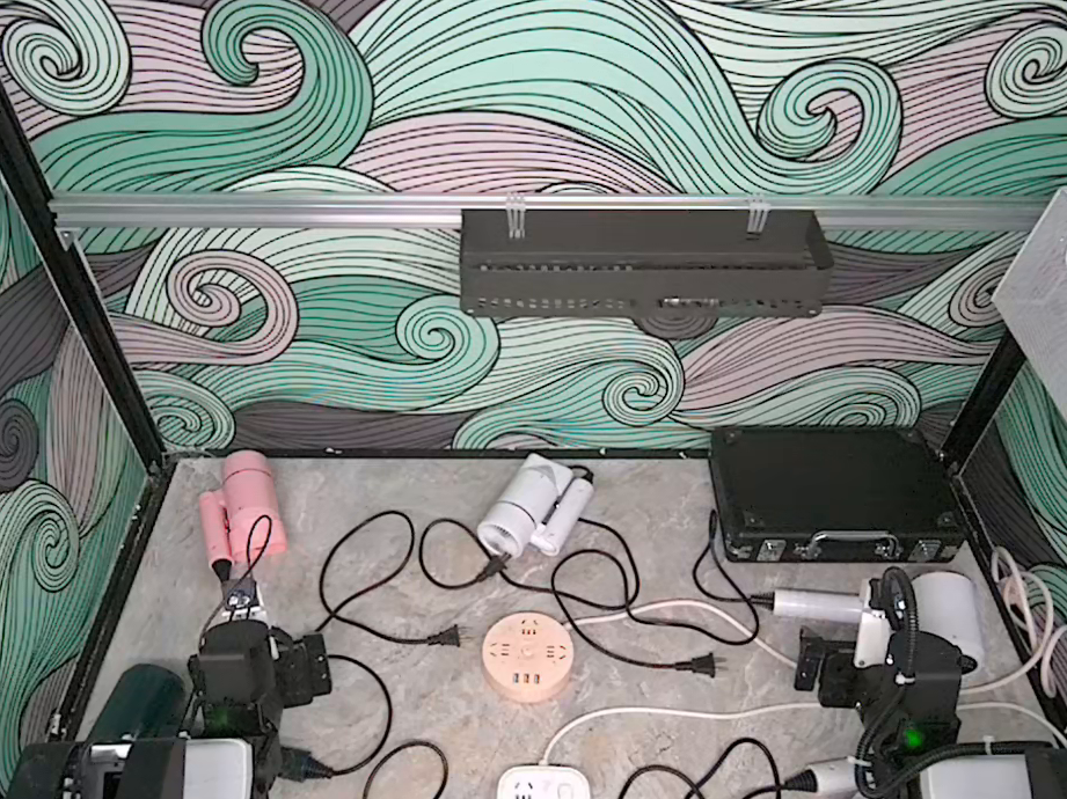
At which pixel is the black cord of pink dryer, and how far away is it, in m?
(241, 558), 1.095 m
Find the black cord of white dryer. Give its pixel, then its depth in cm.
(694, 664), 99.2 cm
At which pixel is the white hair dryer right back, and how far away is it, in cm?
(948, 603), 99.6 cm
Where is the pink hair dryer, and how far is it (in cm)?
(245, 523), 114.0 cm
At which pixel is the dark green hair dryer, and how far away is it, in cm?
(146, 701), 92.4 cm
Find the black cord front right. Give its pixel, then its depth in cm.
(806, 783), 88.7 cm
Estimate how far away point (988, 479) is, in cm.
119.2
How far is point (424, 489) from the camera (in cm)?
120.7
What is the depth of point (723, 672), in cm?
100.0
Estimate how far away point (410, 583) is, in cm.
108.9
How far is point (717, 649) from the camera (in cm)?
102.0
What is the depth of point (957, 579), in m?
1.011
